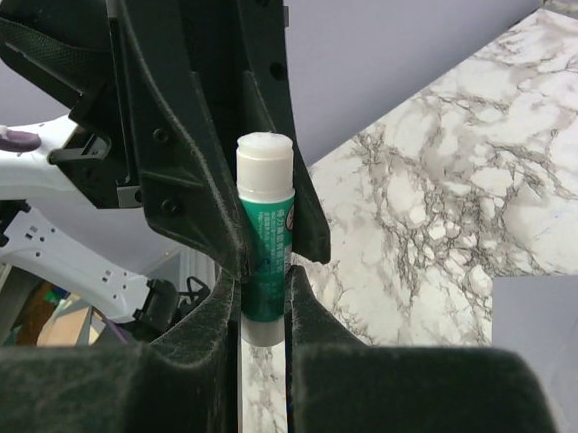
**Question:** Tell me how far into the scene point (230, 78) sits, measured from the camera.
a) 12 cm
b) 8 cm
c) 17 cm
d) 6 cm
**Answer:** c

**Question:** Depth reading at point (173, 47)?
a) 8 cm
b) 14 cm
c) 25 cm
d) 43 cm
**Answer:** b

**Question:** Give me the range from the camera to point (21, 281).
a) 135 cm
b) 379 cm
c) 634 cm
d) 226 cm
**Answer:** d

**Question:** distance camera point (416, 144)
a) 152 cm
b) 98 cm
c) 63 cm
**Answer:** c

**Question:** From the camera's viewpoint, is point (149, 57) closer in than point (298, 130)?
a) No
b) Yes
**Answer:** b

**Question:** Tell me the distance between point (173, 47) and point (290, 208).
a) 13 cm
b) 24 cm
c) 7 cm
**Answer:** c

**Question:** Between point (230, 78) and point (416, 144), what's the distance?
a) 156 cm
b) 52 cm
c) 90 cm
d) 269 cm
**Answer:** b

